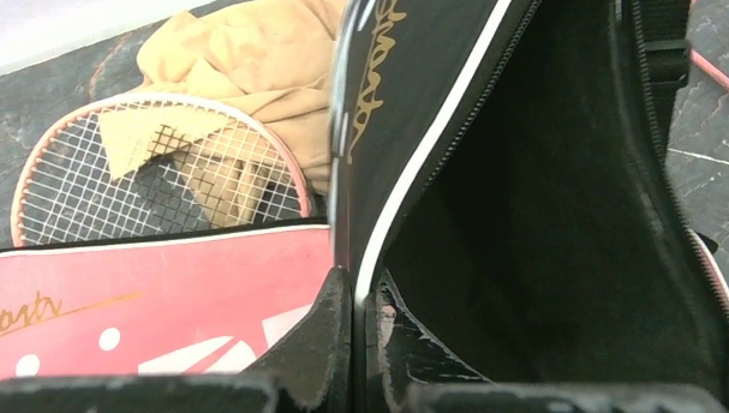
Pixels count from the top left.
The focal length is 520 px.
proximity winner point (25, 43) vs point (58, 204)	point (58, 204)
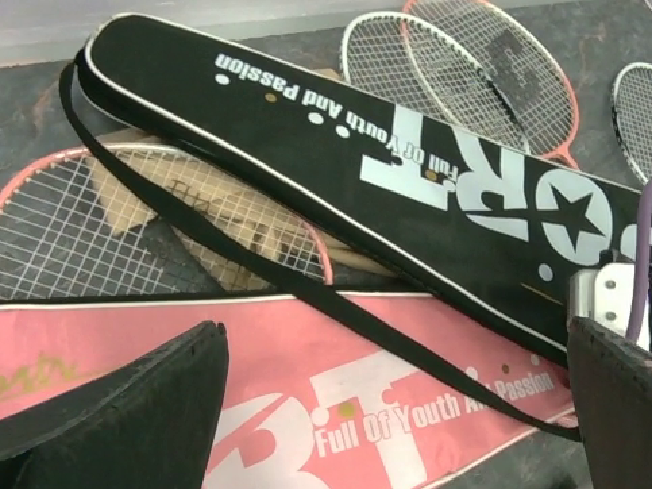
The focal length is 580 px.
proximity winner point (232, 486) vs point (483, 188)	point (232, 486)
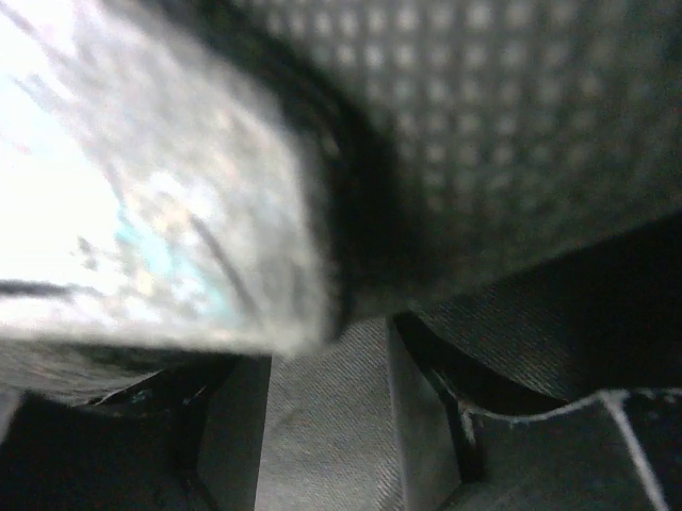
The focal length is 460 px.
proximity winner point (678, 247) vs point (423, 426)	point (423, 426)
